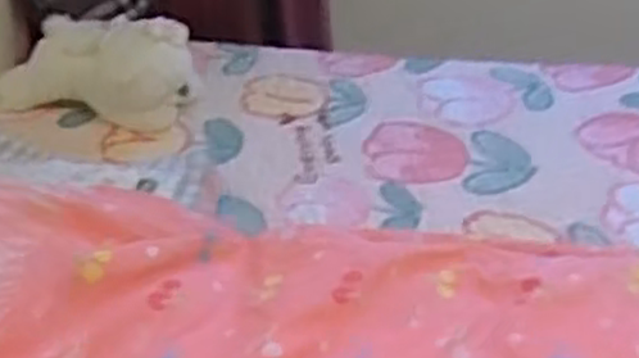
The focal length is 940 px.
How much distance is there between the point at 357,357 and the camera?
0.931 m

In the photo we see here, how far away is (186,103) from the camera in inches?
55.96

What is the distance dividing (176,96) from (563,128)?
0.565 meters

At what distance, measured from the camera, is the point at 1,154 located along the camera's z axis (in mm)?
1314

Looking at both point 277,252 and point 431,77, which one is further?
point 431,77

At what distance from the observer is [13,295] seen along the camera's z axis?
0.915m

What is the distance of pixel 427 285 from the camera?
40.42 inches

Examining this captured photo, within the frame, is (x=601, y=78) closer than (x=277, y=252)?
No

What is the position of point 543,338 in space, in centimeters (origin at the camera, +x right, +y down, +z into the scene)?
(22.9, 16.3, 96.3)

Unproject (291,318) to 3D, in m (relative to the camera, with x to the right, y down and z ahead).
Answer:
(-0.029, 0.146, 0.974)

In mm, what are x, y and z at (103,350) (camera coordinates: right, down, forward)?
(-211, 168, 908)

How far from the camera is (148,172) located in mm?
1251

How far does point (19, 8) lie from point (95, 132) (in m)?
0.293

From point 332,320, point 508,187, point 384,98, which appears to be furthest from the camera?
point 384,98

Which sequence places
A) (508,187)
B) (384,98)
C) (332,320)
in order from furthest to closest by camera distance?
(384,98)
(508,187)
(332,320)

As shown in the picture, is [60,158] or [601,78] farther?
[601,78]

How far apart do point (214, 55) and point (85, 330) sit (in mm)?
739

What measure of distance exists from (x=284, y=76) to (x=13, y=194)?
0.562 metres

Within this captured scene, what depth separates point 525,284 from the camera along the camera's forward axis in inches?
40.38

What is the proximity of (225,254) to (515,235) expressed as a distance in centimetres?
37.6

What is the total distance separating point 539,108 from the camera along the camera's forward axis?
138.6 centimetres

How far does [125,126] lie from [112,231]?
422 millimetres

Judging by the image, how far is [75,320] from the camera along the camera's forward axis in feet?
3.017
